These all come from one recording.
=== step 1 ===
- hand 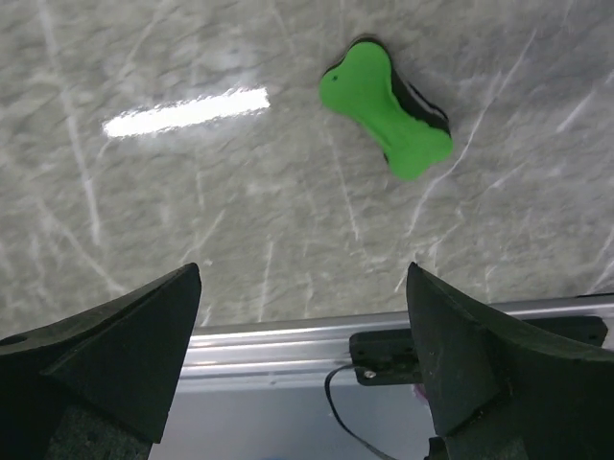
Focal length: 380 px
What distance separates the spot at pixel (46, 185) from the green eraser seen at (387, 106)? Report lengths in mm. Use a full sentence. The green eraser seen at (387, 106) lies at a distance from the spot at pixel (46, 185) of about 227 mm.
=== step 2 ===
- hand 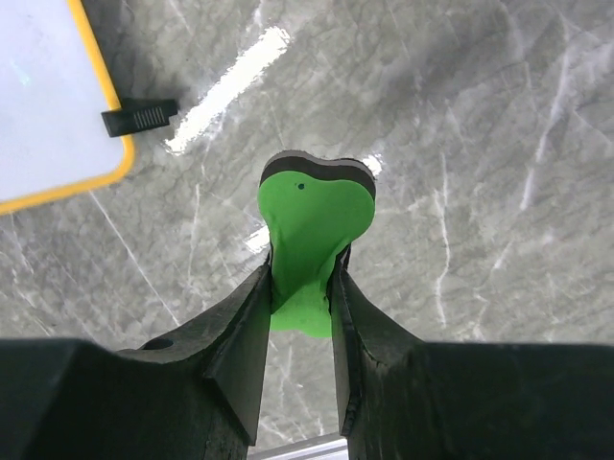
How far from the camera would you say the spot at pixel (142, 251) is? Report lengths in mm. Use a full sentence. The spot at pixel (142, 251) lies at roughly 286 mm from the camera.
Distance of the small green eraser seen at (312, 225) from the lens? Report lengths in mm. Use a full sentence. The distance between the camera and the small green eraser seen at (312, 225) comes out to 119 mm.
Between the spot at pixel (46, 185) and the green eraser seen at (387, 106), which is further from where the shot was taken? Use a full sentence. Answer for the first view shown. Of the green eraser seen at (387, 106) and the spot at pixel (46, 185), the more distant from the viewpoint is the spot at pixel (46, 185).
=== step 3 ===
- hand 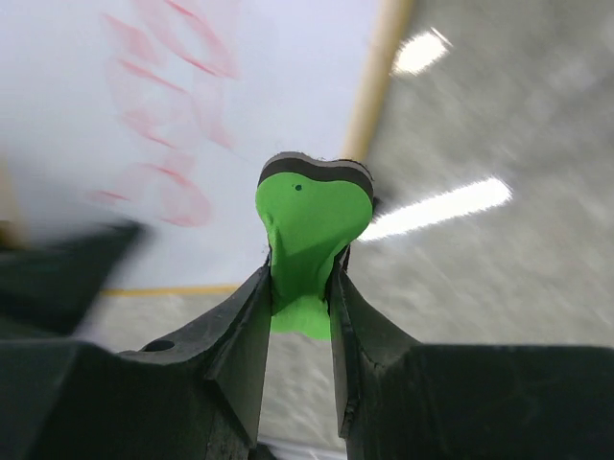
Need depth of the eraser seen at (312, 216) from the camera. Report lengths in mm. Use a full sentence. Measured from the camera, the eraser seen at (312, 216) is 117 mm away.
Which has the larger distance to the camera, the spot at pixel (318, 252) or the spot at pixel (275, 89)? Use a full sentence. Comparing the spot at pixel (275, 89) and the spot at pixel (318, 252), the more distant object is the spot at pixel (275, 89).
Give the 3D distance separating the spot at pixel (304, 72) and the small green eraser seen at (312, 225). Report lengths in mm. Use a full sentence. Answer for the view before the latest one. The 3D distance between the spot at pixel (304, 72) and the small green eraser seen at (312, 225) comes to 111 mm.
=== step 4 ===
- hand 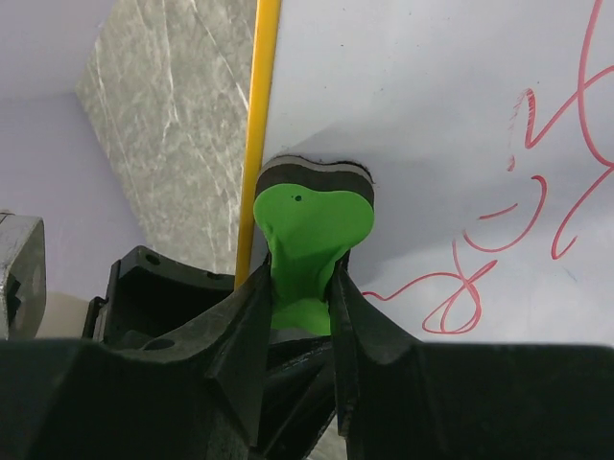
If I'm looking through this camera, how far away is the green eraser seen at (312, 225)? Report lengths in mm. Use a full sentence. The distance from the camera to the green eraser seen at (312, 225) is 117 mm.
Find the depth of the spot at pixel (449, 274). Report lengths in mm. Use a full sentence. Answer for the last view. The spot at pixel (449, 274) sits 159 mm from the camera.
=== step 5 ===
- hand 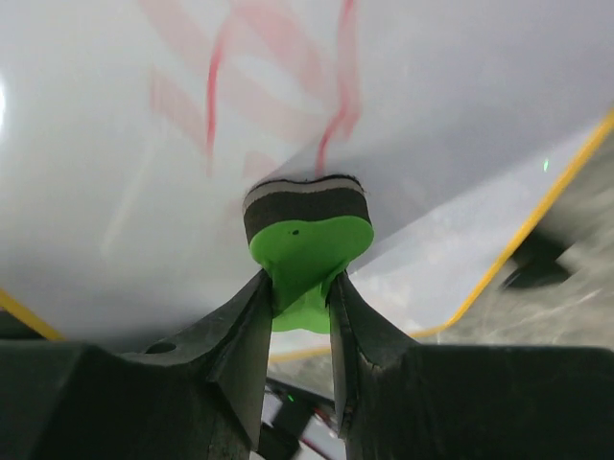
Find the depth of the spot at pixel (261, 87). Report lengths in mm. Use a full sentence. The spot at pixel (261, 87) appears at a camera distance of 90 mm.
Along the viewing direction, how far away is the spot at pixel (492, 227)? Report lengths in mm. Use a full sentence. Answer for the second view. The spot at pixel (492, 227) sits 222 mm from the camera.
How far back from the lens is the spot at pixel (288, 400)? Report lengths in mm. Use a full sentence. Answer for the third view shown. The depth at the spot at pixel (288, 400) is 501 mm.
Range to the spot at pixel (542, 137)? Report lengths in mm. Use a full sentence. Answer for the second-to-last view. The camera is separated from the spot at pixel (542, 137) by 117 mm.
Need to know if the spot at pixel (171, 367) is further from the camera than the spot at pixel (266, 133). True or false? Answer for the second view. False.
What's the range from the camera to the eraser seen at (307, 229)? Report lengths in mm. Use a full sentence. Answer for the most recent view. From the lens, the eraser seen at (307, 229) is about 115 mm away.
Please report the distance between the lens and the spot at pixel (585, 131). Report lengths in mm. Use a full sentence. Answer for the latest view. Measured from the camera, the spot at pixel (585, 131) is 123 mm away.
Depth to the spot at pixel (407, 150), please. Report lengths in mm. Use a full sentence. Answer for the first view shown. The spot at pixel (407, 150) lies at roughly 195 mm from the camera.
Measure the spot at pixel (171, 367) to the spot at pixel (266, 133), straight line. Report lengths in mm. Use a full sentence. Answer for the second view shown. The straight-line distance between the spot at pixel (171, 367) and the spot at pixel (266, 133) is 185 mm.
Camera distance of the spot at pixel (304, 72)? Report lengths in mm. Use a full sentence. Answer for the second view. Seen from the camera, the spot at pixel (304, 72) lies at a depth of 195 mm.
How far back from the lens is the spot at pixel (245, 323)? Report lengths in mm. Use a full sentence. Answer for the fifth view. By my estimate, the spot at pixel (245, 323) is 89 mm from the camera.
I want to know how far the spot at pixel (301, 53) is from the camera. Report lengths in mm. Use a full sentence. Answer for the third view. The spot at pixel (301, 53) appears at a camera distance of 217 mm.
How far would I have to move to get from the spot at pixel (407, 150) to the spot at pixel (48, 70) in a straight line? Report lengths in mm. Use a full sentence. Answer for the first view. A straight line from the spot at pixel (407, 150) to the spot at pixel (48, 70) would be 198 mm long.
